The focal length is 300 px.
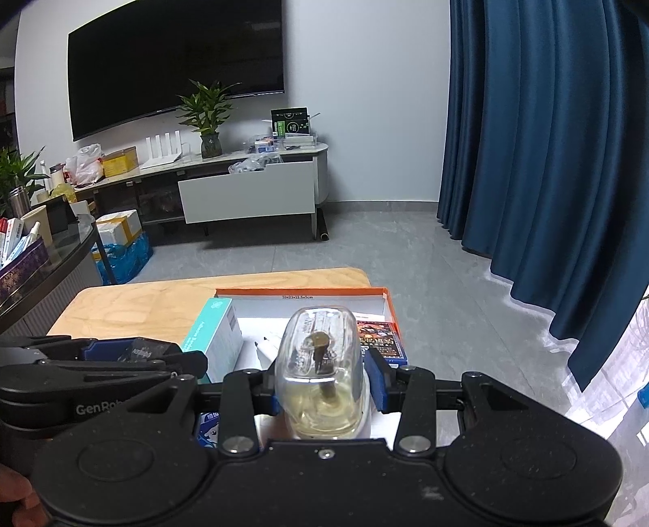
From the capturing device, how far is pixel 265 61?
47.71 inches

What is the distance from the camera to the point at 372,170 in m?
1.655

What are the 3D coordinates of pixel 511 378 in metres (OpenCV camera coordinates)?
(0.554, 0.277, 0.754)

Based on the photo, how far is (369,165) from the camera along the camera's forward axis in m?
1.638

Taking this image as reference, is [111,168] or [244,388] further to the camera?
[111,168]

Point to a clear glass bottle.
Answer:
(318,365)

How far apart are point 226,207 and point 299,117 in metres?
0.620

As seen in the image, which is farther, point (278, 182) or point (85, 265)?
point (278, 182)

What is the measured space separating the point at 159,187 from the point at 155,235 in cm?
35.5

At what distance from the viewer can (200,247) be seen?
145.8 cm

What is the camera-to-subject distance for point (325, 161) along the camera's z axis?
137.4 centimetres

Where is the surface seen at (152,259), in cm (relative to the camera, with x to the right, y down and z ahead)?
(-89.6, -13.4, 136.8)

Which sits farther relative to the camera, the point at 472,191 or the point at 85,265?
the point at 472,191

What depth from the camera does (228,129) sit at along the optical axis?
4.796ft

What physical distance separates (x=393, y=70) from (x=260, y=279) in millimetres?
1468

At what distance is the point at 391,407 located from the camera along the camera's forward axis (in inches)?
3.77

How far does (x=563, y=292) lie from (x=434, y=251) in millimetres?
682

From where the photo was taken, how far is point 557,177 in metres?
0.737
